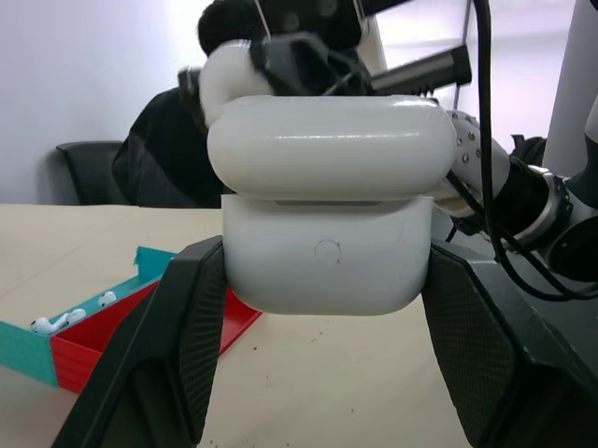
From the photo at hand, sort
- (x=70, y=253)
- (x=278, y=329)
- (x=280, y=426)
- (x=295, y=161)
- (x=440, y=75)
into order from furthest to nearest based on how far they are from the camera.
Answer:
(x=70, y=253) > (x=278, y=329) > (x=280, y=426) > (x=440, y=75) > (x=295, y=161)

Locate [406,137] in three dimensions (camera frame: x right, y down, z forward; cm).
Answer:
(2.2, -1.8, 7.3)

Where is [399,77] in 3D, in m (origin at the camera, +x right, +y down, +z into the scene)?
(0.044, -0.064, 0.157)

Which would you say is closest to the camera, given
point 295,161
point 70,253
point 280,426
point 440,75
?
point 295,161

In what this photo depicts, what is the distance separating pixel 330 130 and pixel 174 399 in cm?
5.7

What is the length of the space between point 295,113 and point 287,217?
0.023 metres

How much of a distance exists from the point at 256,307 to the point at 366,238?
0.105 ft

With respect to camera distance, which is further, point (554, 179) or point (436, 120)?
point (554, 179)

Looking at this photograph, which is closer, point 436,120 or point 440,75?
point 436,120

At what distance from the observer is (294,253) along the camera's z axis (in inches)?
3.27

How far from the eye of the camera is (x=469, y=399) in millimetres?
69

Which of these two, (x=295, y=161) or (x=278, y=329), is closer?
(x=295, y=161)

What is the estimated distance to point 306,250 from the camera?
0.083 meters

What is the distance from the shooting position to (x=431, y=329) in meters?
0.091

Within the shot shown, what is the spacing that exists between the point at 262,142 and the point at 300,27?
9.8cm

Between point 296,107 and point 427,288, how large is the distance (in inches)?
2.13

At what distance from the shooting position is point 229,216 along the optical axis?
0.088m

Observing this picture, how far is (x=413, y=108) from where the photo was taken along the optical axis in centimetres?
7.6

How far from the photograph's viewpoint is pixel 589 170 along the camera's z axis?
0.274 meters

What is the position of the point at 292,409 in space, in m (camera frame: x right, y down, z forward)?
(-0.003, 0.116, 0.231)

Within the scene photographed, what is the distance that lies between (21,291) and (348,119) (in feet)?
1.423

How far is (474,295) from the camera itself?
0.226 feet

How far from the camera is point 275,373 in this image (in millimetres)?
265
